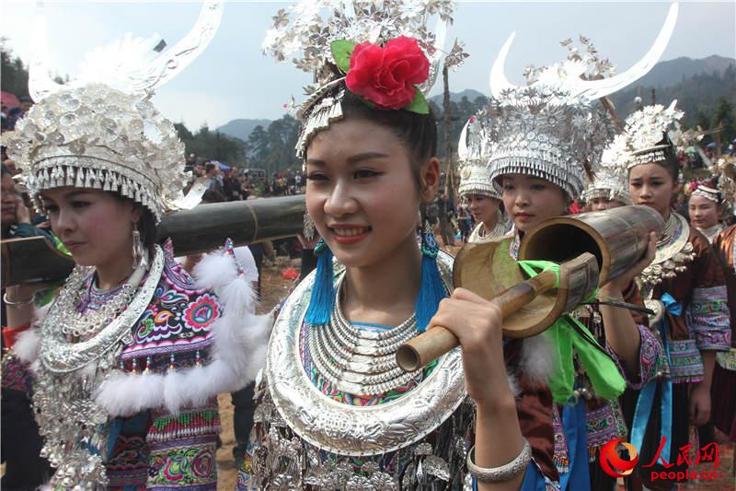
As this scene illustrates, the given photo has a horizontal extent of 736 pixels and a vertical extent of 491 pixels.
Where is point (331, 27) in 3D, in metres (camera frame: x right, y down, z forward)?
(-0.12, -0.73, 1.72)

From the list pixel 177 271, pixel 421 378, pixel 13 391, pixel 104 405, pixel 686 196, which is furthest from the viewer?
pixel 686 196

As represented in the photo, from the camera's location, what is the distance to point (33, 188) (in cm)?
221

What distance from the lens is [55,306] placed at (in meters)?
2.47

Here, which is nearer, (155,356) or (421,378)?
(421,378)

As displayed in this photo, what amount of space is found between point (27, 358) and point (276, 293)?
32.2ft

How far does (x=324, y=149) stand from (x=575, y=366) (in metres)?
1.32

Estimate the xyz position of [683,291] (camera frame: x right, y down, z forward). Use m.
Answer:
(2.09, 0.31, 3.43)

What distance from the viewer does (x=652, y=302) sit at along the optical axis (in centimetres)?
329

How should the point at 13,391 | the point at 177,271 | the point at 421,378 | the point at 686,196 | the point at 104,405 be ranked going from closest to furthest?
the point at 421,378, the point at 104,405, the point at 177,271, the point at 13,391, the point at 686,196

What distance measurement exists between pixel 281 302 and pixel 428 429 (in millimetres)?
859

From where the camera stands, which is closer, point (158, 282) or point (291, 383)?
point (291, 383)

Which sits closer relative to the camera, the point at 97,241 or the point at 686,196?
the point at 97,241

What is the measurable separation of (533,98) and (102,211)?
6.96 feet

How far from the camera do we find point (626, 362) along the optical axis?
2.31m

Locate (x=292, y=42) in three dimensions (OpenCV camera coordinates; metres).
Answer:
(-0.26, -0.70, 1.79)

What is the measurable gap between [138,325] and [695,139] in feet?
14.7

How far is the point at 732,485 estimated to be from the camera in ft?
15.6

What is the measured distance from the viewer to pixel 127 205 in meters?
2.36

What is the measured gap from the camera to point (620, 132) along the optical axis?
2812 mm

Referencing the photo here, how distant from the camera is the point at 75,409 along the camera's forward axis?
6.93 ft

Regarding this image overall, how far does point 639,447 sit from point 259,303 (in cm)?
264

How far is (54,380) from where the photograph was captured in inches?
87.8
